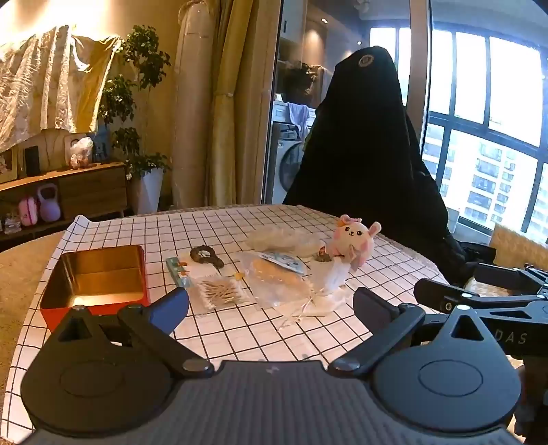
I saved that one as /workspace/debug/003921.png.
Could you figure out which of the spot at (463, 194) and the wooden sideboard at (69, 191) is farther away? The spot at (463, 194) is deeper.
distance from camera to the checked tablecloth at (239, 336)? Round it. 37 centimetres, roughly.
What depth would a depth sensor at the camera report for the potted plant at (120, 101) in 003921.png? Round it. It's roughly 140 centimetres from the lens.
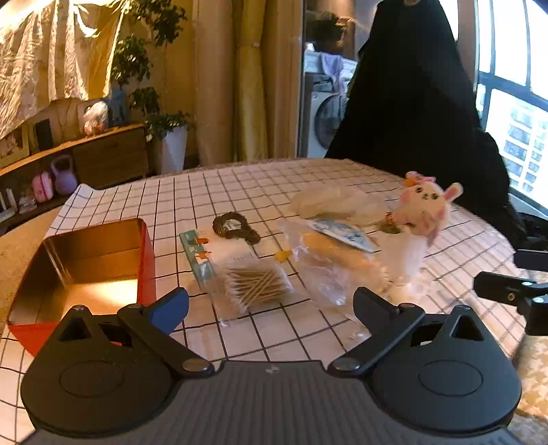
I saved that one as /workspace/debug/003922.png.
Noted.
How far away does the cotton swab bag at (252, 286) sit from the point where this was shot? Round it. Somewhere near 29 centimetres.
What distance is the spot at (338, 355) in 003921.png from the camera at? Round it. Estimated at 34 centimetres.
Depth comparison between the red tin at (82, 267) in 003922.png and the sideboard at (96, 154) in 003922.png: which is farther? The sideboard lies farther out.
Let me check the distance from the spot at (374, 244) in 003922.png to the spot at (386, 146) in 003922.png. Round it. Roughly 48 centimetres in a straight line.
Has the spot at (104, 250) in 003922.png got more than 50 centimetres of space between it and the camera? No.
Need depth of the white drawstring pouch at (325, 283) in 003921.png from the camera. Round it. Somewhere near 47 centimetres.
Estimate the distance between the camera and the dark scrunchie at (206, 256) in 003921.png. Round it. About 51 centimetres.
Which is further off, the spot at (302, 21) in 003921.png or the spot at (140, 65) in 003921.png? The spot at (302, 21) in 003921.png sits farther back.
